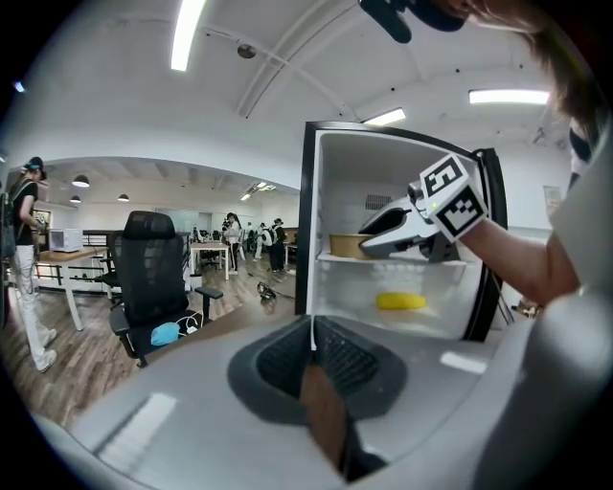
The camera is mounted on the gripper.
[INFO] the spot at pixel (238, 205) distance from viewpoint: 481 centimetres.
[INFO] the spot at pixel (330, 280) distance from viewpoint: 45 centimetres.
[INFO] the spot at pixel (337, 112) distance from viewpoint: 219 centimetres.
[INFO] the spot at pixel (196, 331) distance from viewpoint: 30 centimetres.
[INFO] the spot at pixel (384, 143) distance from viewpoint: 23 centimetres.
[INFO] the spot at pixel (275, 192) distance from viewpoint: 496 centimetres.
